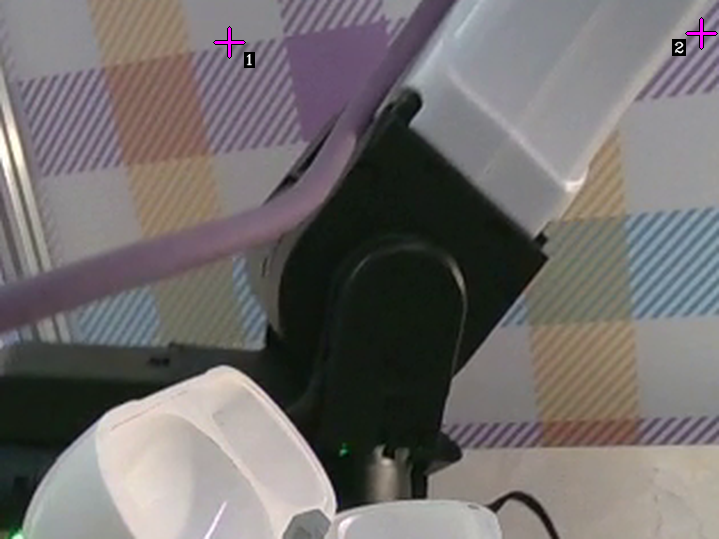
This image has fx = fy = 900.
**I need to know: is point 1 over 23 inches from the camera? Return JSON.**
{"answer": true}

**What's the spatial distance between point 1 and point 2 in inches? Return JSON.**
{"answer_in": 15.1}

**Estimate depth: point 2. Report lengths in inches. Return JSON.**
{"answer_in": 26.2}

